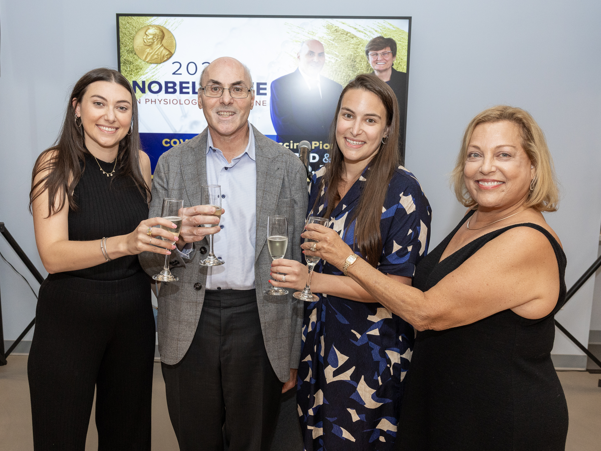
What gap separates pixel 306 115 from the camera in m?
3.80

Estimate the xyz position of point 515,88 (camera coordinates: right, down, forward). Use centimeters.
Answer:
(188, -120, 387)

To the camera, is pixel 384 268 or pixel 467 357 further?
pixel 384 268

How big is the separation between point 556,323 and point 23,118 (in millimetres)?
5094

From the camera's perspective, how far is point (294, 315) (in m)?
2.01

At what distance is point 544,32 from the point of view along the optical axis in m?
3.79

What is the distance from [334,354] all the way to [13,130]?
3.71m

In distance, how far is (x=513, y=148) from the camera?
1.48 m

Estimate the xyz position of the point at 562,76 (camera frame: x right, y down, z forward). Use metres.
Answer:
(2.27, -1.29, 3.84)

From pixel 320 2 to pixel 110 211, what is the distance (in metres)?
2.78

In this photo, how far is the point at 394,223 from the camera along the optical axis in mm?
1722

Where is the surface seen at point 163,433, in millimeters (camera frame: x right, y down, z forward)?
(-987, 1494, 3118)

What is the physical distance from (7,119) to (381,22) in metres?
3.39

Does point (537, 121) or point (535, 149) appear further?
point (537, 121)

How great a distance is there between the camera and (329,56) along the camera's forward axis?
3722 millimetres

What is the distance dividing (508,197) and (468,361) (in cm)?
57

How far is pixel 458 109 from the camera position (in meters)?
3.91

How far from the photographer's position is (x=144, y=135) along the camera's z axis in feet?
12.5

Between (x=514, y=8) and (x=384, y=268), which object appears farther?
(x=514, y=8)

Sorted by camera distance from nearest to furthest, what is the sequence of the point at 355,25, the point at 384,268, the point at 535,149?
the point at 535,149 → the point at 384,268 → the point at 355,25

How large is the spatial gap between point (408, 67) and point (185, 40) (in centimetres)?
188

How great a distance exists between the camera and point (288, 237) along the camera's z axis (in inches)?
66.8

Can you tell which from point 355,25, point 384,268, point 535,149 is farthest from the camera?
point 355,25
